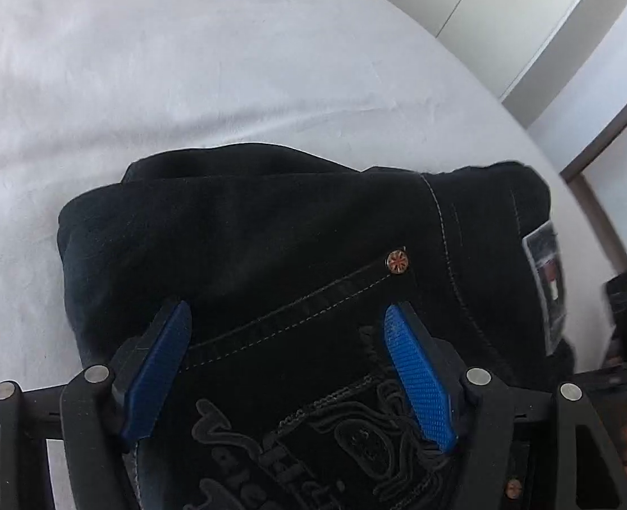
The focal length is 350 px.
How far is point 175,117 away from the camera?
0.629ft

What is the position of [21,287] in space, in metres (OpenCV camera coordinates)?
(-0.125, 0.018, 0.108)

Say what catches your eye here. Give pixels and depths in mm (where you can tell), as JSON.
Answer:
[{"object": "white bed", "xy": [101, 69], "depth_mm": 185}, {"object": "black pants", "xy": [298, 282]}]

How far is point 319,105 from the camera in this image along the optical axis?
0.25 meters

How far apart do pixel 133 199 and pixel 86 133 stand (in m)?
0.09

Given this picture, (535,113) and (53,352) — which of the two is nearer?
(53,352)

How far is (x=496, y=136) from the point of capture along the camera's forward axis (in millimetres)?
365

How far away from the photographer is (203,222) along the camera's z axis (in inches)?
4.98

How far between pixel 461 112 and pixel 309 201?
1.017 feet

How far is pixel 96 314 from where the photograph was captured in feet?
0.33

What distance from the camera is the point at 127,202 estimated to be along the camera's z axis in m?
0.12

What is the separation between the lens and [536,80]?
3.321ft

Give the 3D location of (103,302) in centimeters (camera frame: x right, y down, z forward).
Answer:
(-7.3, 1.8, 10.3)

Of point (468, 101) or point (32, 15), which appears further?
point (468, 101)

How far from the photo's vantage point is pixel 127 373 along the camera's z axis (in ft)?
0.23

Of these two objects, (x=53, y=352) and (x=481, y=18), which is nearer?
(x=53, y=352)

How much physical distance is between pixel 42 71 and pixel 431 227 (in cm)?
27.9
